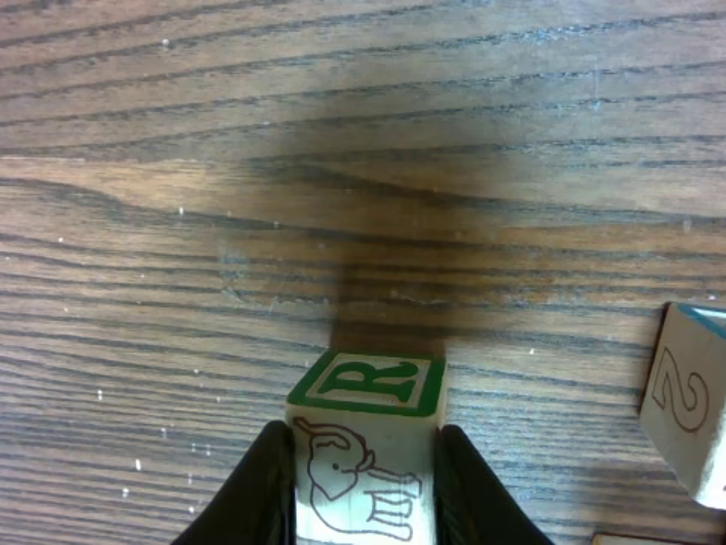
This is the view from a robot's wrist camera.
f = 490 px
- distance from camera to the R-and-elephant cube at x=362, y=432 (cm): 8.6
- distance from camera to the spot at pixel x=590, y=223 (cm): 10.7
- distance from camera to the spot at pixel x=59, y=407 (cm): 14.1
